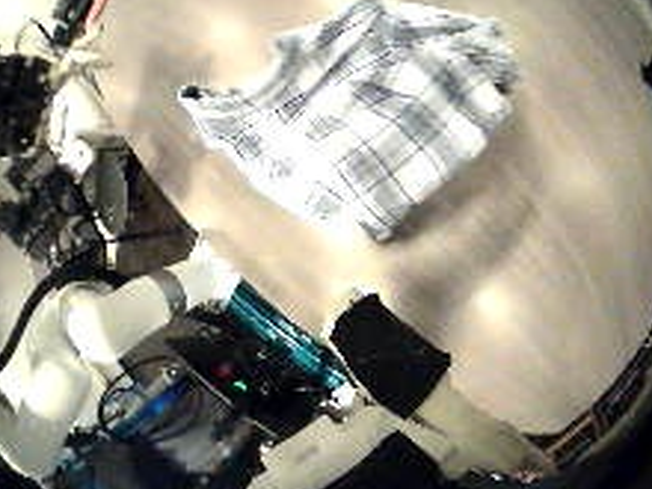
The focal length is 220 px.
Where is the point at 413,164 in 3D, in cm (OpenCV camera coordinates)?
(7.2, -6.2, 16.9)

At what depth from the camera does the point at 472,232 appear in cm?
24.4

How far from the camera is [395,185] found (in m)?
0.178

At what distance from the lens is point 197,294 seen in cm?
38.4

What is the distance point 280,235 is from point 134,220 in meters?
2.037

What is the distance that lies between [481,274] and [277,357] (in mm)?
439

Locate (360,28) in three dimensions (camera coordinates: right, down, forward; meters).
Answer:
(0.045, -0.221, 0.165)

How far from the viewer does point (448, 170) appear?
0.169 metres

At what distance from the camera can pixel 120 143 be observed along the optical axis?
1074mm

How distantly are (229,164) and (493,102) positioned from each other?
0.338m

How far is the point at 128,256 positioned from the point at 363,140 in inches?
99.80

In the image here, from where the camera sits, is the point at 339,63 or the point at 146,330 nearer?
the point at 339,63

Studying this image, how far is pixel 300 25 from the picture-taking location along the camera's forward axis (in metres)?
0.210

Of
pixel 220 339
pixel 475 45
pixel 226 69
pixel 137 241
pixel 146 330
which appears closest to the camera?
pixel 475 45

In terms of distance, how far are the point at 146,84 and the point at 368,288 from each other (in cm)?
58.4

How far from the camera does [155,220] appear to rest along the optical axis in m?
1.447

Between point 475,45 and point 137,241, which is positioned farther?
point 137,241

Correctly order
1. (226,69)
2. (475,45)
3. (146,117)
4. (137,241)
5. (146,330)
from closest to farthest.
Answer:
(475,45)
(226,69)
(146,330)
(146,117)
(137,241)

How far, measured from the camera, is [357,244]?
285 mm

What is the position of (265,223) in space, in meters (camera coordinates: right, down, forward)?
(-0.086, -0.028, 0.311)

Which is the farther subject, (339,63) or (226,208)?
(226,208)

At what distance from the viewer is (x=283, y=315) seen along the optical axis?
46.7 cm

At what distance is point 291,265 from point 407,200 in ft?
0.623
